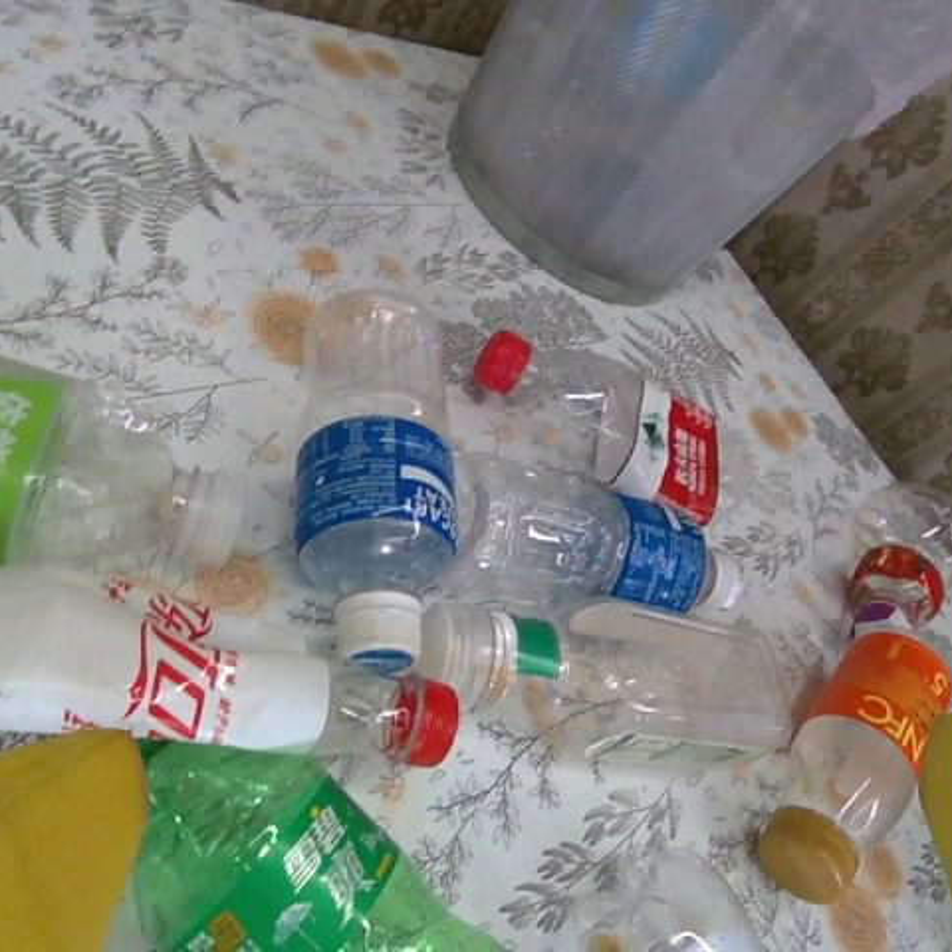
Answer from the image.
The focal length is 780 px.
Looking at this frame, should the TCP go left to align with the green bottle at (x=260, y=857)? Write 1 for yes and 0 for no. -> 1
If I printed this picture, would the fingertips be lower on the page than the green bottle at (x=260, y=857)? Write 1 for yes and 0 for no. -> 0.
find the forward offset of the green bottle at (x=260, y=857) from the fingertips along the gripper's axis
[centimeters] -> About 6.6 cm.
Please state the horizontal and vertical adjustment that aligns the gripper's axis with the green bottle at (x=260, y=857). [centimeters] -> To line the gripper up with the green bottle at (x=260, y=857) in its own frame, it should move 6.7 cm left and 10.3 cm down.
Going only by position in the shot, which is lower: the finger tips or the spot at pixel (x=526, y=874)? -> In the shot, the spot at pixel (x=526, y=874) appears lower than the finger tips.
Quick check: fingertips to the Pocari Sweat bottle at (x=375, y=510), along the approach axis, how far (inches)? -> Something like 6.9 in.
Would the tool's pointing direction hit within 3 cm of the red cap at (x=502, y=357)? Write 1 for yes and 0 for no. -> 0
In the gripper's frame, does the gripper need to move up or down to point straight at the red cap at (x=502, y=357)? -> For pointing at the red cap at (x=502, y=357), the required vertical shift in the gripper's own frame is down.
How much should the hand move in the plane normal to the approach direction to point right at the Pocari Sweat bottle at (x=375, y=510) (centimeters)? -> It's 5.1 cm left and 6.0 cm down in the gripper's frame.
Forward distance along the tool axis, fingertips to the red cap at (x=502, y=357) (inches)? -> I'd say 12.5 in.
